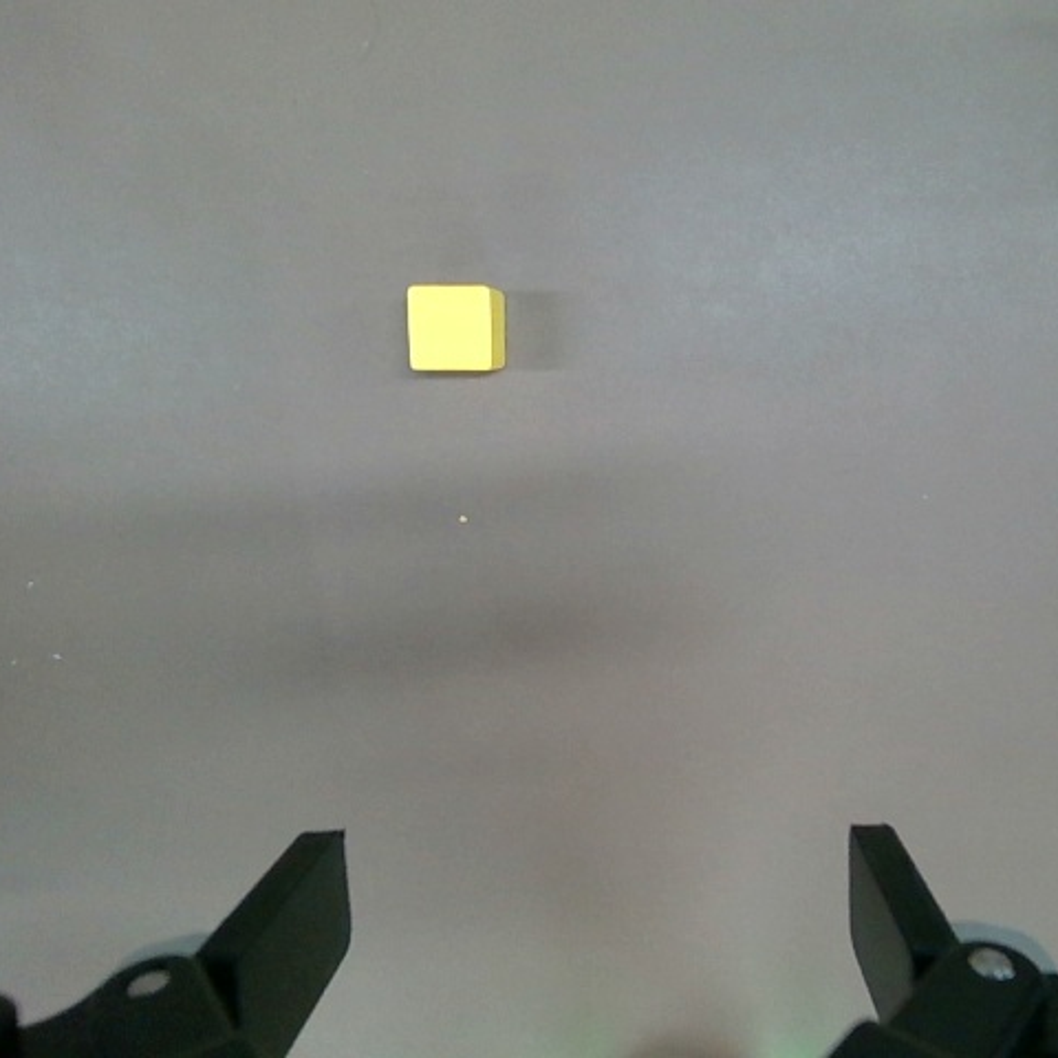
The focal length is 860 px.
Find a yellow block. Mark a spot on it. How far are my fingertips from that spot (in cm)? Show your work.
Where the fingertips would meet: at (599, 843), depth ~ 16.4 cm
Yellow block: at (457, 320), depth ~ 50.4 cm
Forward = object depth - fingertip depth = 50.4 - 16.4 = 34.0 cm
Right of the fingertips ~ -10.7 cm
Down from the fingertips ~ -18.5 cm
Straight-line distance = sqrt(forward**2 + right**2 + down**2) = sqrt(34.0**2 + (-10.7)**2 + (-18.5)**2) = 40.2 cm
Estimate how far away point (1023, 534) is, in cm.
57.9
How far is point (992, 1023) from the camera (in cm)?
9.4
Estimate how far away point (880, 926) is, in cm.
13.3
